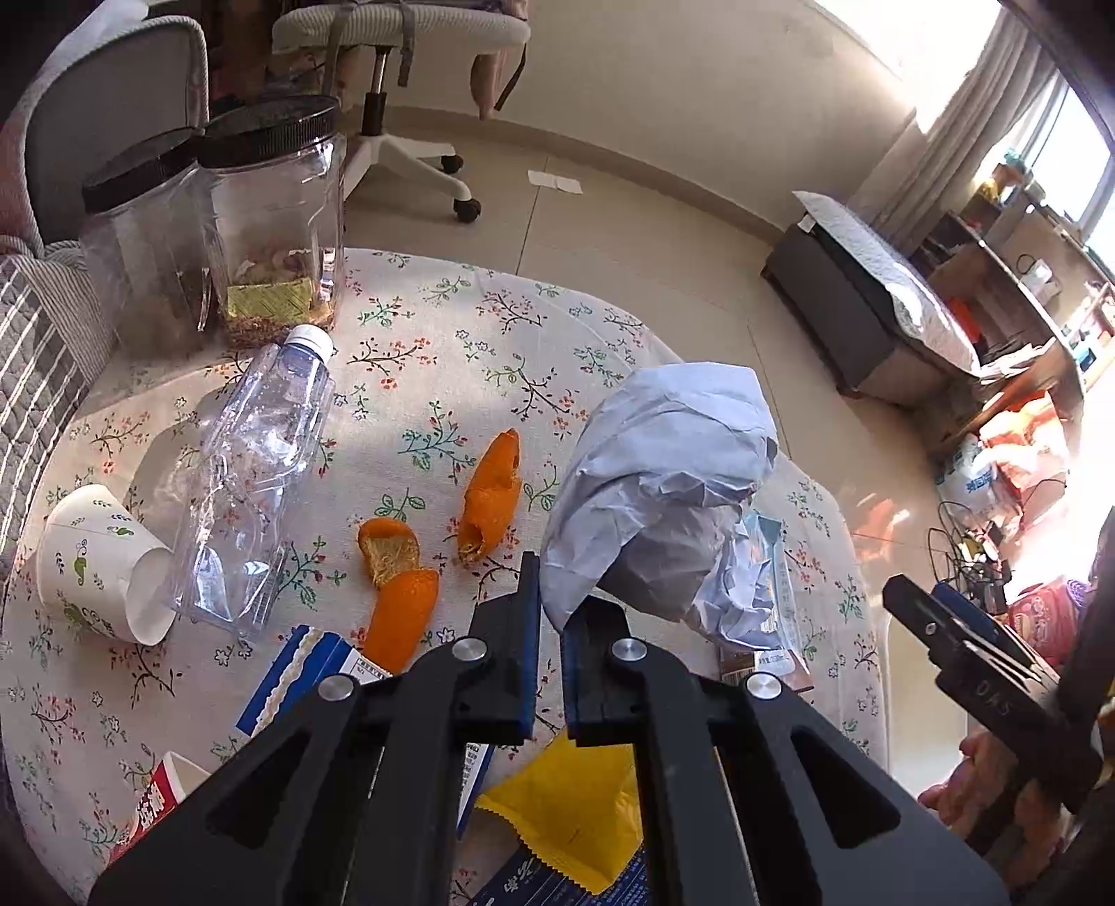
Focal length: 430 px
Assuming identical actual sizes, which would cover more pixels: the orange peel located at column 493, row 488 or the yellow wrapper located at column 571, row 803?
Answer:
the yellow wrapper
Should the photographer's focus distance for the orange peel located at column 493, row 488 be set farther or nearer compared with that for the yellow wrapper located at column 571, row 803?
Answer:
farther
